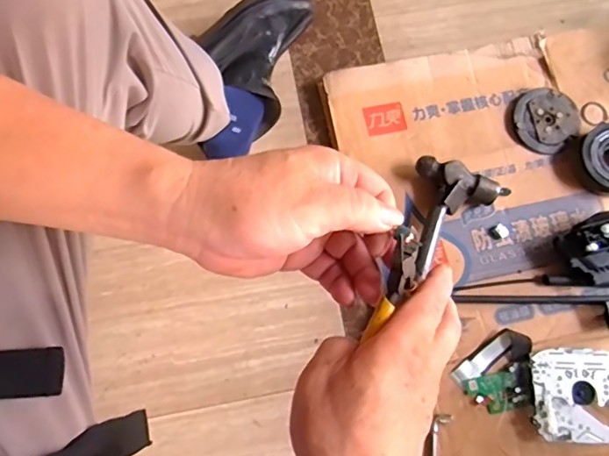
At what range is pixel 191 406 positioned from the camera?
0.693 meters

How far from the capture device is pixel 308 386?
256 mm

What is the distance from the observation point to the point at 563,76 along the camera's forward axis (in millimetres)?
798

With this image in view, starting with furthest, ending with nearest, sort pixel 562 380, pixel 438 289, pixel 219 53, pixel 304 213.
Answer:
1. pixel 219 53
2. pixel 562 380
3. pixel 438 289
4. pixel 304 213

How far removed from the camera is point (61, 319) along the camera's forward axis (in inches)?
13.36

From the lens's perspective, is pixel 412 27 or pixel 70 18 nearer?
pixel 70 18

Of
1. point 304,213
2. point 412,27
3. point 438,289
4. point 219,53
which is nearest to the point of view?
point 304,213

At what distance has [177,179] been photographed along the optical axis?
25.5 cm

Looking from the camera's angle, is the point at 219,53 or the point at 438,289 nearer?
the point at 438,289

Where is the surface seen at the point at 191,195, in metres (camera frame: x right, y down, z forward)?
(-0.056, -0.016, 0.252)

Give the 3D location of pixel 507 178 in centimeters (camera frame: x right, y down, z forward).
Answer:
(30.5, -7.4, 76.0)

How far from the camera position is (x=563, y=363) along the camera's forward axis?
26.23 inches

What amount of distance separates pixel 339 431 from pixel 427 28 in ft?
2.510

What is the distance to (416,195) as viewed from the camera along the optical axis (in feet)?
2.431

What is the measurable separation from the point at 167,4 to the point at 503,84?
0.565 m

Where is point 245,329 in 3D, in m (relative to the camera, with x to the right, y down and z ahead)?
(-0.084, 0.144, 0.719)

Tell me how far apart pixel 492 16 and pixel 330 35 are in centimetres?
27.7

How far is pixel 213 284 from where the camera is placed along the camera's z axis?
735 millimetres

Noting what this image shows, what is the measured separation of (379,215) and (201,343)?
1.661 ft

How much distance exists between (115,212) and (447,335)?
19.7 cm

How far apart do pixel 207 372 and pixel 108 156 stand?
0.510 meters

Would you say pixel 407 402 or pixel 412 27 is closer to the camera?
pixel 407 402

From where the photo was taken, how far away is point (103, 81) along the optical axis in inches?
14.21
